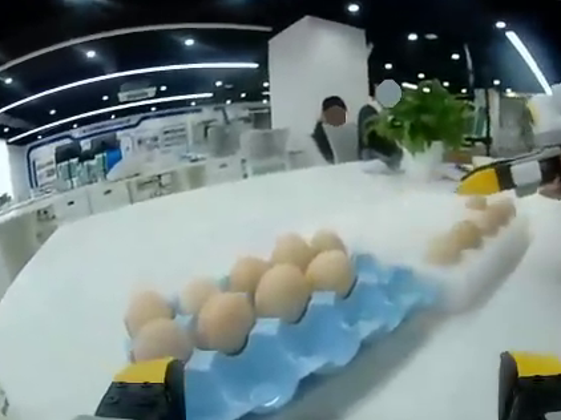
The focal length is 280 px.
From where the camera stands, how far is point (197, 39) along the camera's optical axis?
3.88 metres

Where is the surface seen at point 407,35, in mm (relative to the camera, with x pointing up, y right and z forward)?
(2914, 1888, 3612)

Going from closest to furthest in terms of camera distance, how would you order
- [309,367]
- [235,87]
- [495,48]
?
1. [309,367]
2. [495,48]
3. [235,87]

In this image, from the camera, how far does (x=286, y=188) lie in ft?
2.85

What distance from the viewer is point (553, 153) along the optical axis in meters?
0.19

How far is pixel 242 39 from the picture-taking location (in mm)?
4153

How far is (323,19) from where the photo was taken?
127.67 inches

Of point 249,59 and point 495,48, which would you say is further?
point 249,59

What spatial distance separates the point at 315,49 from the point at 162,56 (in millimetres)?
2722

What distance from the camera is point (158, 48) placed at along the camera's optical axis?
3843 mm

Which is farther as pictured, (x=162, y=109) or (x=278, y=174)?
(x=162, y=109)

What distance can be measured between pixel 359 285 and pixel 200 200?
2.291ft

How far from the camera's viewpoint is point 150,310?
19.0 cm

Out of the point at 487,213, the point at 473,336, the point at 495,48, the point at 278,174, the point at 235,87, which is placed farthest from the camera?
the point at 235,87

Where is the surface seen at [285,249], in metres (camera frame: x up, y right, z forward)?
(-0.036, 0.004, 0.258)

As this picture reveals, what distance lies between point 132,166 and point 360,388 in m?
3.04

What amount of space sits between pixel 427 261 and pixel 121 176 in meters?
2.90

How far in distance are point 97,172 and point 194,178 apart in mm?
1692

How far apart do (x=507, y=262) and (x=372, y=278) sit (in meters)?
0.20

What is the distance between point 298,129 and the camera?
12.551 ft

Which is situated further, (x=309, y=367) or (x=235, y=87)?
(x=235, y=87)

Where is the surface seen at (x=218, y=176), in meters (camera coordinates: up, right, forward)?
(0.346, -0.638, 2.830)

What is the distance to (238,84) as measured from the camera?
541.3 centimetres
